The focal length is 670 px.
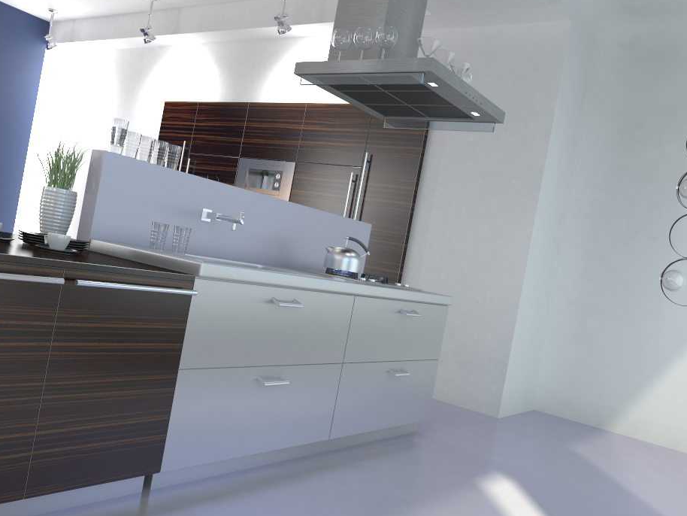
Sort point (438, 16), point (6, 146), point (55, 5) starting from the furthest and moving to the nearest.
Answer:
1. point (6, 146)
2. point (55, 5)
3. point (438, 16)

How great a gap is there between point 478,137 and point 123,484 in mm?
4178

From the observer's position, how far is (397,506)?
2.89m

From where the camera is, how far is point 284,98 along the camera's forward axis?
696cm

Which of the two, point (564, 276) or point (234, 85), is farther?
point (234, 85)

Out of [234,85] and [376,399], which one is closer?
[376,399]

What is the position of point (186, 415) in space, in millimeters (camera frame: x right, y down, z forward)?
(-613, 616, 2595)

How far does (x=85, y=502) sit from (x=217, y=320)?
0.80m

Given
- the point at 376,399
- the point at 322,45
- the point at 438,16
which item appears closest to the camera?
the point at 376,399

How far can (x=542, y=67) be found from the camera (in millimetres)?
5398

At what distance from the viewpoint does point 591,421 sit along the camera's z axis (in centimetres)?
571

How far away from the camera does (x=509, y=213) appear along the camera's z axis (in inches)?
213

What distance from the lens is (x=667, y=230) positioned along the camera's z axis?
5.53 meters

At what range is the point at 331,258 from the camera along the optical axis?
12.6 ft

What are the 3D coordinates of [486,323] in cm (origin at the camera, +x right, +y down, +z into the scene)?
(117, 54, 543)

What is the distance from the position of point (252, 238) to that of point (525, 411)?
3.26 metres

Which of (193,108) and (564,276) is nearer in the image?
(564,276)

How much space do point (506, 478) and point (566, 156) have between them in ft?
10.0

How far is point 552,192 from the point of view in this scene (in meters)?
5.52

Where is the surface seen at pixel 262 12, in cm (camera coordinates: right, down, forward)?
(-83, -251, 685)

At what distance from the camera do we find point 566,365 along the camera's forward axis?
5.88m

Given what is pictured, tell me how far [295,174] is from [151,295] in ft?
14.5

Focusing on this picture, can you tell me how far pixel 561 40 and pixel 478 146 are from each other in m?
1.03
